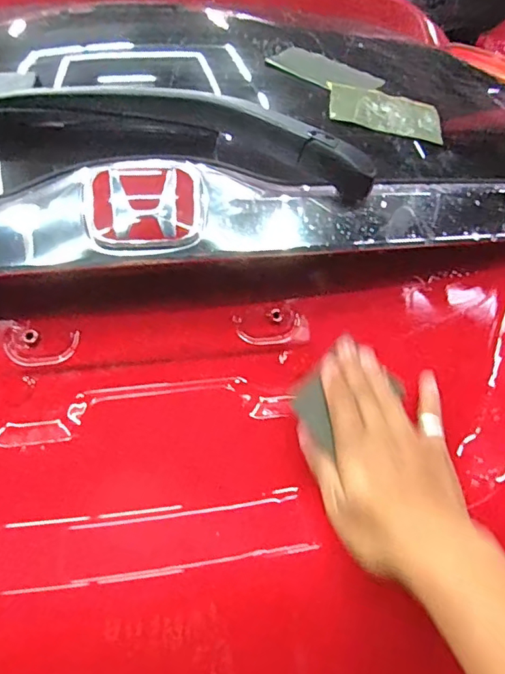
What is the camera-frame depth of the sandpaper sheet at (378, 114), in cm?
53.3
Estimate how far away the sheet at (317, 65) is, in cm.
56.3
